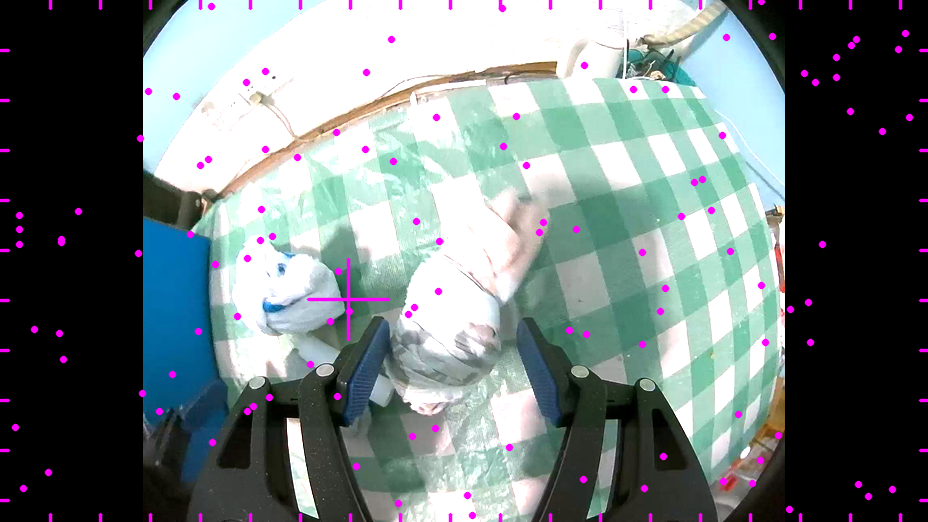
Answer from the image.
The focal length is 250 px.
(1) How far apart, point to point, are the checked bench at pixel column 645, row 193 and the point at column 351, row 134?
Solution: 0.219m.
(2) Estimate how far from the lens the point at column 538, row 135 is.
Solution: 0.146m.
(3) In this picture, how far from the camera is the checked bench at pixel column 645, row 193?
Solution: 0.134m.
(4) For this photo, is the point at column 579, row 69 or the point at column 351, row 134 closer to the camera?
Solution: The point at column 351, row 134.
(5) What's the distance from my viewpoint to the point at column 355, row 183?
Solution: 0.159m.
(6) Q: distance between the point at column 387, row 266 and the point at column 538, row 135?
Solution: 0.133m.
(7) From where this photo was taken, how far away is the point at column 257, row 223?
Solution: 0.166m.
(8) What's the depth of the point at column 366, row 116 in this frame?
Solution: 0.648m.
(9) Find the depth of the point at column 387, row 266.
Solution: 0.154m.
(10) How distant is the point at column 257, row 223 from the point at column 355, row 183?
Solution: 0.107m.
